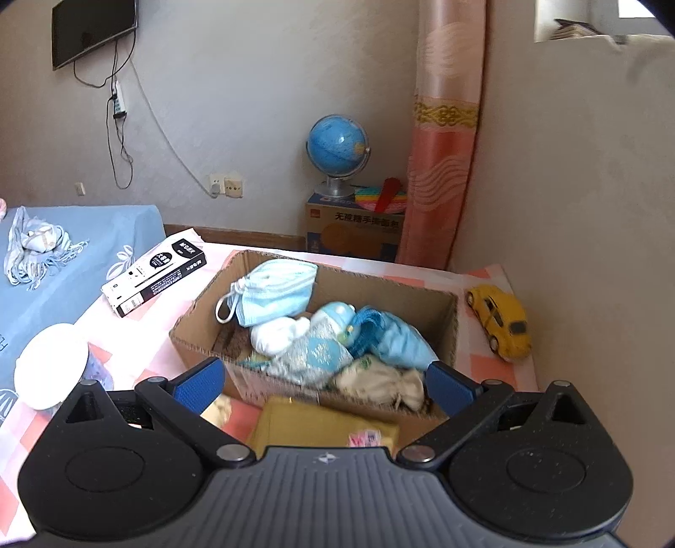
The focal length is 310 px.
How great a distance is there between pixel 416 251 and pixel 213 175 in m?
0.96

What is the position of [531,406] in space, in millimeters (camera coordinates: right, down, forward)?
(60, 35, 74)

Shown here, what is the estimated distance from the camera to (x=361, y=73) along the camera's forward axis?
911 millimetres

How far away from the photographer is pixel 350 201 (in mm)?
1035

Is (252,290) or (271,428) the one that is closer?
(271,428)

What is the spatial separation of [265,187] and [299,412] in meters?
1.22

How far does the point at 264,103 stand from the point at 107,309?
1.01 metres

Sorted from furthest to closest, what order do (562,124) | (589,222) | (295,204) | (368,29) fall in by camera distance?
1. (295,204)
2. (368,29)
3. (562,124)
4. (589,222)

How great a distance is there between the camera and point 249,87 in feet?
3.29

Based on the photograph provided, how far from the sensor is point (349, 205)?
100.5cm

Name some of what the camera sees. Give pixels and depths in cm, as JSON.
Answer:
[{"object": "blue bed", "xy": [105, 235], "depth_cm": 67.7}, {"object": "light blue face mask", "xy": [272, 290], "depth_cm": 27.2}, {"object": "yellow toy car", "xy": [499, 322], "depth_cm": 30.9}, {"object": "cardboard box", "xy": [444, 312], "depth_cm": 29.2}]

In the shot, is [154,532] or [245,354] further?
[245,354]

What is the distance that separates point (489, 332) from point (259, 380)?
256 mm

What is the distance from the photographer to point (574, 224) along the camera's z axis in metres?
0.25

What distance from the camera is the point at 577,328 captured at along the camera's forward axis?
22.7 centimetres

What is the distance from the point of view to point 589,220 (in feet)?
0.71

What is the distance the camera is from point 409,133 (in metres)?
1.02

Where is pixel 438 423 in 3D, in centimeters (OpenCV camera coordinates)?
(7.4, 9.0, 18.9)
